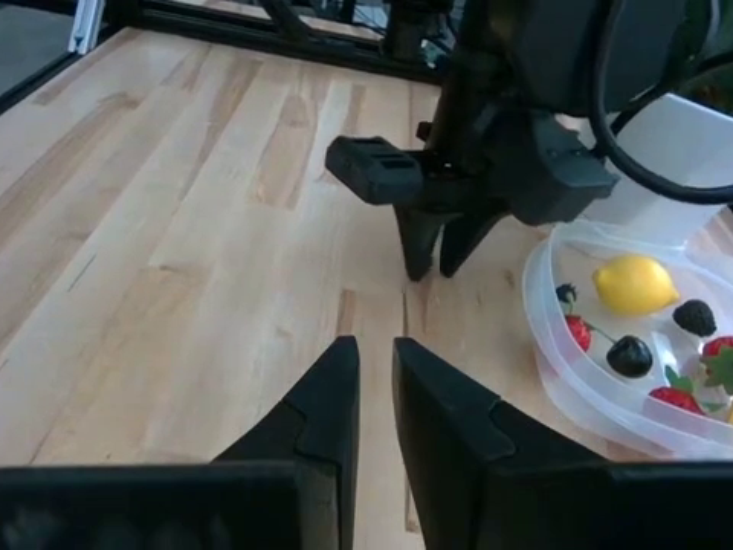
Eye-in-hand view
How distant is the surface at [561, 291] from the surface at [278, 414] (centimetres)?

34

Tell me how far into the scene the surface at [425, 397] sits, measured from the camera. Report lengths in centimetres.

8

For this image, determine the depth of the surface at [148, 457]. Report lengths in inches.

9

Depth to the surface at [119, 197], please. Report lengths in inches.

14

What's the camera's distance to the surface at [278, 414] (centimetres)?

7

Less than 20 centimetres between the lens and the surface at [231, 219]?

No.

